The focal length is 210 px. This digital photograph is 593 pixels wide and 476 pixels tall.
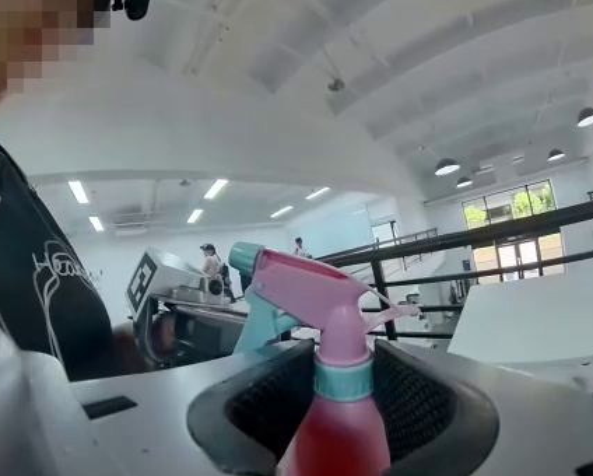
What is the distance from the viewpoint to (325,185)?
4078mm

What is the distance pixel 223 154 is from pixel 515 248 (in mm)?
8714

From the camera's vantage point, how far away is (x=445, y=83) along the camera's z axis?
2994mm

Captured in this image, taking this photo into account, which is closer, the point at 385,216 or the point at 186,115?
the point at 186,115

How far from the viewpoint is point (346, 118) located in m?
4.236

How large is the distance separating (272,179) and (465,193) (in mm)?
6420

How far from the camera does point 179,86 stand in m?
2.318

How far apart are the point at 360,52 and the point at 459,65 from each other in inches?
77.83

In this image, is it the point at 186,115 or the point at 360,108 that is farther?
the point at 360,108

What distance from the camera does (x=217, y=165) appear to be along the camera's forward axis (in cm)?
275.1

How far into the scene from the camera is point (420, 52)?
7.806 feet

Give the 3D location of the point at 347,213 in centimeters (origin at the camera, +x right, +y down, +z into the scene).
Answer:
(157.5, -77.7, 643.5)

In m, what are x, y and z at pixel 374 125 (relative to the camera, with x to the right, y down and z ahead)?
(1.819, -2.839, 4.644)

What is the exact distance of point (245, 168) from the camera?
3.002 m

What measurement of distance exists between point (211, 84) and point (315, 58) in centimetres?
145.6

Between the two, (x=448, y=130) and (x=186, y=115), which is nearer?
(x=186, y=115)

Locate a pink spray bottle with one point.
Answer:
(325, 447)

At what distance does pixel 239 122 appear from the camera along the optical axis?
288.6cm
